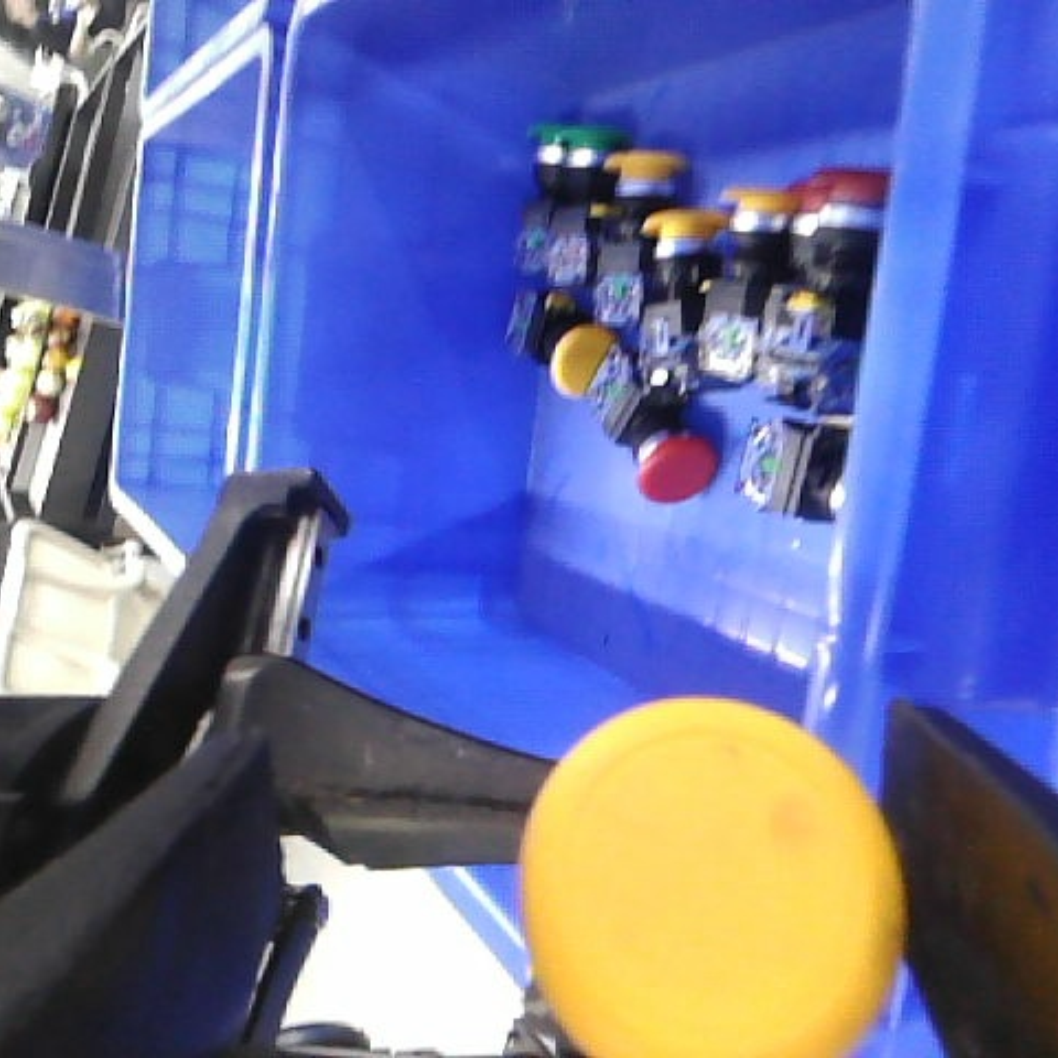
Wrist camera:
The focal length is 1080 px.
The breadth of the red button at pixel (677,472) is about 3.4 centimeters.
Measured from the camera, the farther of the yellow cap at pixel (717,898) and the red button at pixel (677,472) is the red button.
